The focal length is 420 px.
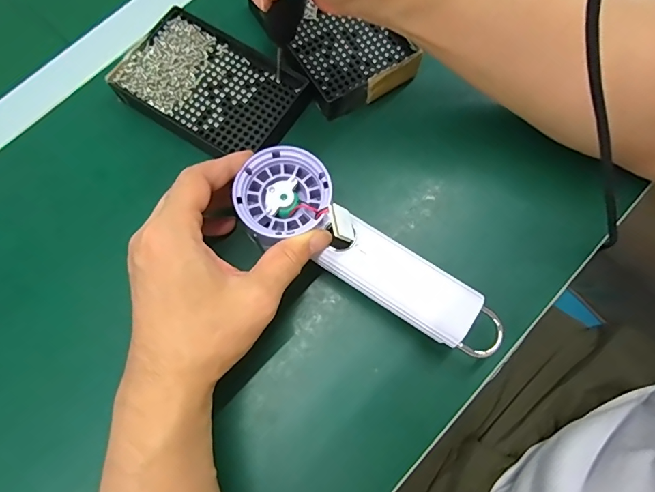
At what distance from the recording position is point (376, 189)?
0.333 meters

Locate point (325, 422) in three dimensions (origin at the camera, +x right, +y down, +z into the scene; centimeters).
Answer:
(-0.2, 12.2, 28.6)

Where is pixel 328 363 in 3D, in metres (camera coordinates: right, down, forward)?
(0.001, 0.083, 0.295)

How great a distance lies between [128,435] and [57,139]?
24.4cm

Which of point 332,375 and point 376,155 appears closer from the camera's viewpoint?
point 332,375

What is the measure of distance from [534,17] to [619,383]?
1.132 feet

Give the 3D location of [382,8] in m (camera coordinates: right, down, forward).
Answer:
(0.031, -0.136, 0.246)

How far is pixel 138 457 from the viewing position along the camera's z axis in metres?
0.200

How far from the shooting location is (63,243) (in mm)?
321

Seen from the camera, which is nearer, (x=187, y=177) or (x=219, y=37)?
(x=187, y=177)

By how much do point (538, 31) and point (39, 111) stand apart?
1.258 ft

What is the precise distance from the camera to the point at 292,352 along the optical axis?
0.295 meters

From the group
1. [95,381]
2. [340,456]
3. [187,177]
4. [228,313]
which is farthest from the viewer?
[95,381]

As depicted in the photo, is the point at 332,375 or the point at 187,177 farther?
the point at 332,375

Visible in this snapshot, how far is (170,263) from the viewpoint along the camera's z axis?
21.4 centimetres

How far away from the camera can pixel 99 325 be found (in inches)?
12.54

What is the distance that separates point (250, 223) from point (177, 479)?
0.476 feet

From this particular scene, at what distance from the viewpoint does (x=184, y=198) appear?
23.3 centimetres

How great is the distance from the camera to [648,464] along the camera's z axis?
0.298m

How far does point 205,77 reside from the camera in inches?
13.48

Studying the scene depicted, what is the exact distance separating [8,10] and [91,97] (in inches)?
11.13

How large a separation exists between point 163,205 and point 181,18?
0.213 m

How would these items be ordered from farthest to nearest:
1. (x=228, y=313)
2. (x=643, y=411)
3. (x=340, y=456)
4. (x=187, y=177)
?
(x=643, y=411) → (x=340, y=456) → (x=187, y=177) → (x=228, y=313)
